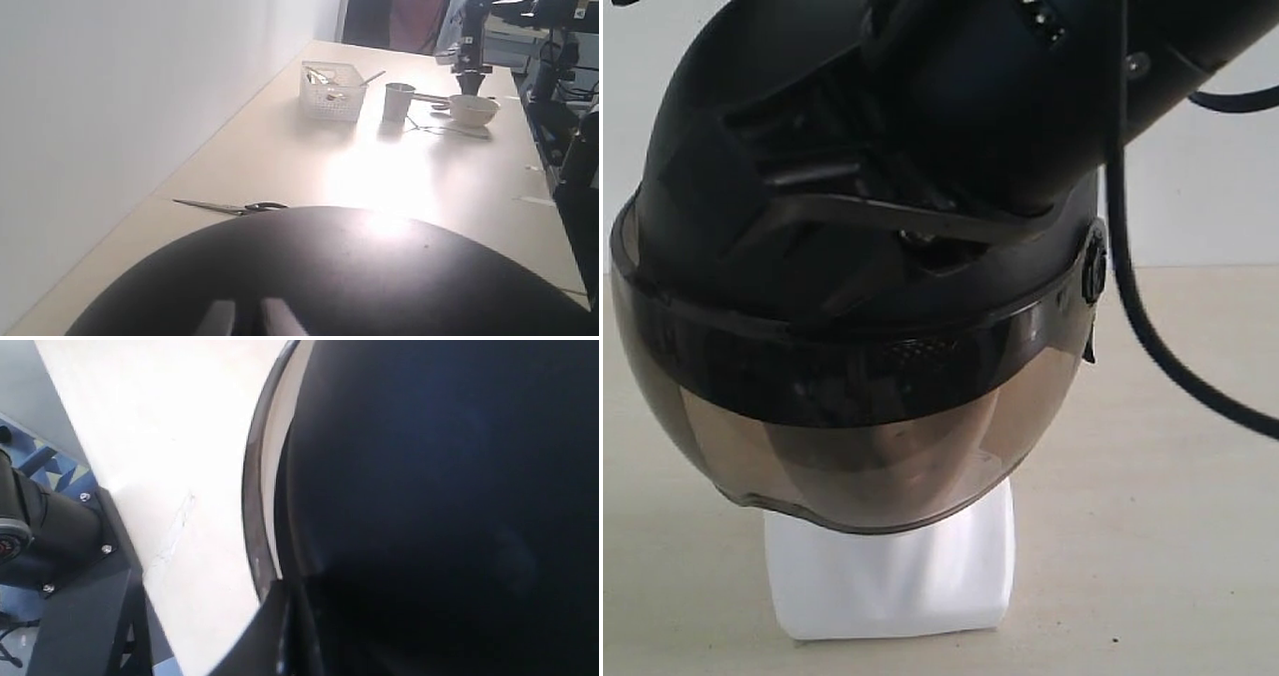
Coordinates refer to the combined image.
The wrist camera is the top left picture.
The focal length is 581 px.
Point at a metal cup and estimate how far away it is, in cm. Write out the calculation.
Position in the image: (399, 99)
Opposite edges: (391, 124), (401, 84)
Span in pixels = sqrt((401 - 391)^2 + (124 - 84)^2) = 41 px
Actual span: about 8.7 cm
Distance from the camera = focal length * actual span / span in pixels = 581 * 8.7 / 41 = 123.3 cm
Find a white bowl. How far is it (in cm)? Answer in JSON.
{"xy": [470, 110], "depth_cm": 124.0}
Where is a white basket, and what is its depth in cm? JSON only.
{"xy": [334, 87], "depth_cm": 121.8}
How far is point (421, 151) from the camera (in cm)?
111.6
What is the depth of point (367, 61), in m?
1.657
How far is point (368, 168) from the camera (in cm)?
104.3
